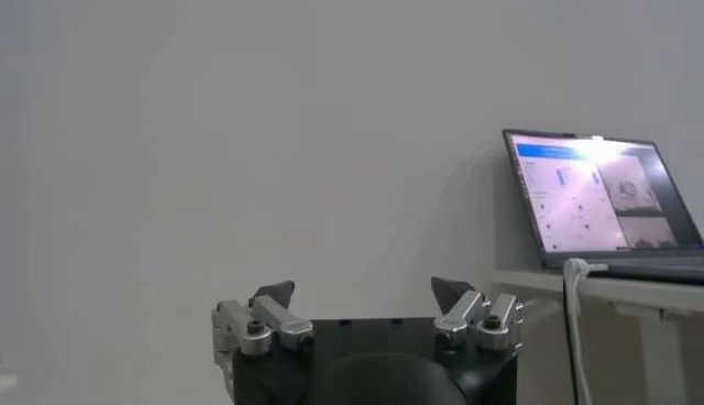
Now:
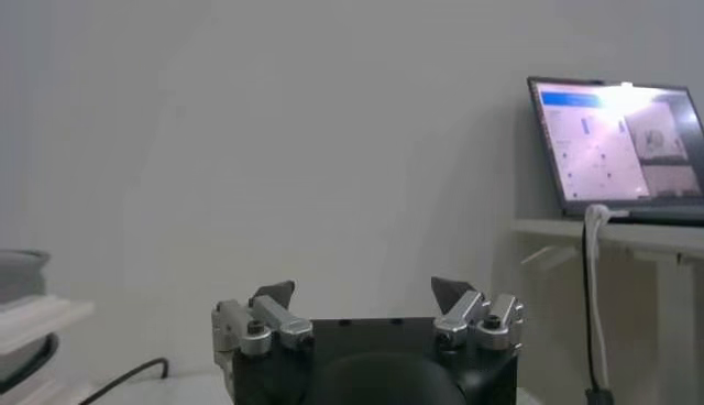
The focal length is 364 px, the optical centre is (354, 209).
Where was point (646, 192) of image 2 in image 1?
[624, 243]
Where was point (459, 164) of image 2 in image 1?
[437, 214]
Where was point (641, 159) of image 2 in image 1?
[617, 210]
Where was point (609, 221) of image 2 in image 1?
[589, 276]
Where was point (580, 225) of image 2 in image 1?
[560, 278]
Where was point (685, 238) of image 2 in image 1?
[666, 295]
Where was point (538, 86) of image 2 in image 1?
[513, 138]
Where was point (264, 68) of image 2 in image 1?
[241, 116]
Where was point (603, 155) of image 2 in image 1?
[580, 206]
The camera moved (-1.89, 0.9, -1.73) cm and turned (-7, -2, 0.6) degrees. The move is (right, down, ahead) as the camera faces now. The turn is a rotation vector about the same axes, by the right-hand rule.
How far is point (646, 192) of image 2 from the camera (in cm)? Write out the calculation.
Match in image 1: (624, 243)
Lens distortion: small
With the camera's turn undone = (624, 243) rotated by (7, 2, -0.6) degrees = (643, 196)
Shift in y = 196 − 192 = 4 px, too small to triangulate
Depth ≈ 65.2 cm
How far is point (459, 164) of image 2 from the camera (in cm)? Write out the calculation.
Match in image 1: (437, 214)
Lens distortion: small
With the camera's turn undone = (437, 214) rotated by (7, 2, -0.6) degrees = (451, 168)
Shift in x = 451 − 459 = -8 px, too small to triangulate
Depth ≈ 69.3 cm
